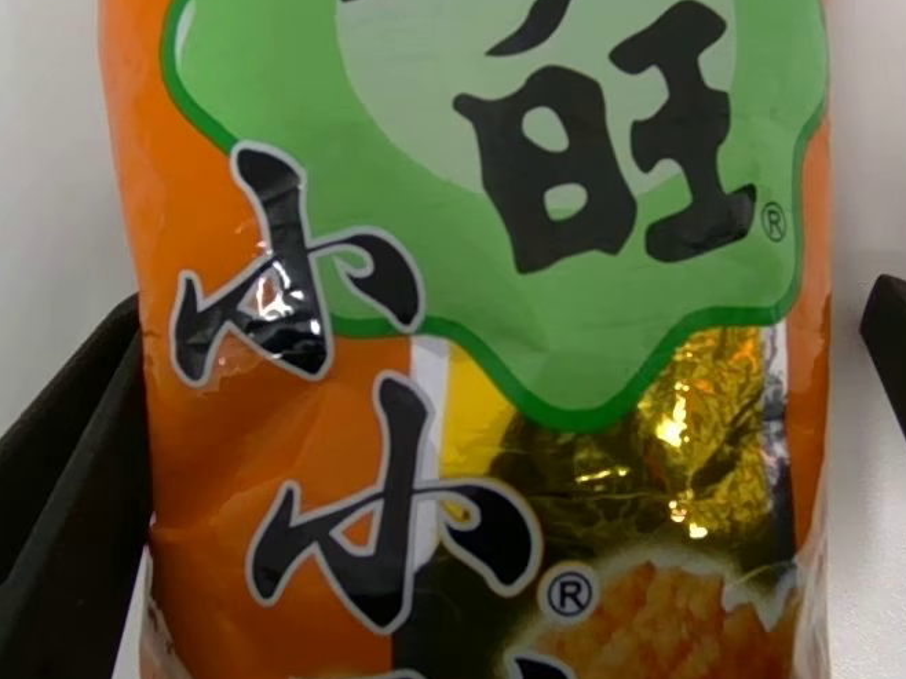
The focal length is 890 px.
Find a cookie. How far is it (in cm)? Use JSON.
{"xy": [475, 321], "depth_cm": 8.4}
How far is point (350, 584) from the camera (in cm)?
8.4
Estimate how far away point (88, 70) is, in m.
0.13
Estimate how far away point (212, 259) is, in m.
0.09
